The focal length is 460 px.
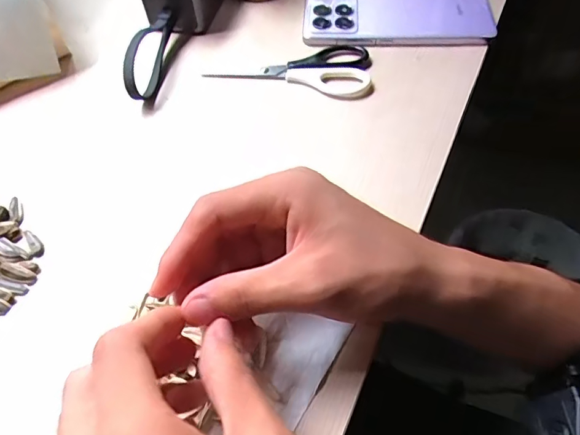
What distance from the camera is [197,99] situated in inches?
14.19

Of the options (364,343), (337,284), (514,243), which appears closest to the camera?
(337,284)

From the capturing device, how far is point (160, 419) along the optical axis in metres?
0.135

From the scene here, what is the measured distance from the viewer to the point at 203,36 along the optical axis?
39.9 centimetres

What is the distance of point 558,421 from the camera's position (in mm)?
223

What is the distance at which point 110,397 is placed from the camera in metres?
0.140

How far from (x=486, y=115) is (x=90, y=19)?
1.113 metres

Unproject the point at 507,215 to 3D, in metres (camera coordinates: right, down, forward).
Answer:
(0.409, -0.004, 0.863)

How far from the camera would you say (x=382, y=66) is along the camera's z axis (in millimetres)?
365

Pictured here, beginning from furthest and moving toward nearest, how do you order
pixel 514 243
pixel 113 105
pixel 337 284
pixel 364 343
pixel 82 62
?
pixel 514 243 → pixel 82 62 → pixel 113 105 → pixel 364 343 → pixel 337 284

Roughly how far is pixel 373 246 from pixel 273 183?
5.2 cm

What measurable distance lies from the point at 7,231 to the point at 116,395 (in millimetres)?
192

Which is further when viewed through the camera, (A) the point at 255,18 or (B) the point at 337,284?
(A) the point at 255,18

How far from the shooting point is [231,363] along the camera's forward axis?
0.577 ft

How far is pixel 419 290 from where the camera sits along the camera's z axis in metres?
0.206

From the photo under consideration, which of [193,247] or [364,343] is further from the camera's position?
[364,343]

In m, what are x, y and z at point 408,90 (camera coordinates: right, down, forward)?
(0.092, -0.099, 0.355)

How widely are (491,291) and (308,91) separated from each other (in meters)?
0.209

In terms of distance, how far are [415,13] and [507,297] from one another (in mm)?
296

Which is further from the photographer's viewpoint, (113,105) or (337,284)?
(113,105)

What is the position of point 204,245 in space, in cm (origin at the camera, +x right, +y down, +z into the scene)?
(-3.8, 1.3, 20.5)

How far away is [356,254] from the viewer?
198 mm

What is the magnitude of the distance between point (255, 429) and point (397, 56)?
0.311 metres
